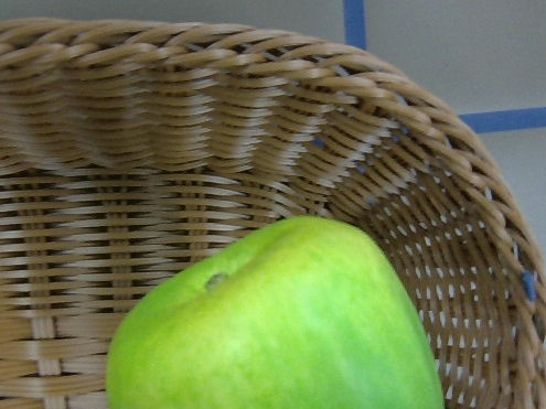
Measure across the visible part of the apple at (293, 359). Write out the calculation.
Actual span ≈ 8.5 cm
Endpoints: (108, 359), (432, 359)
Apparent span = 432 − 108 = 324 px
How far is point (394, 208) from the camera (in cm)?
21.7
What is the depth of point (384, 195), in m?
0.214
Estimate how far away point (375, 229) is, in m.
0.233
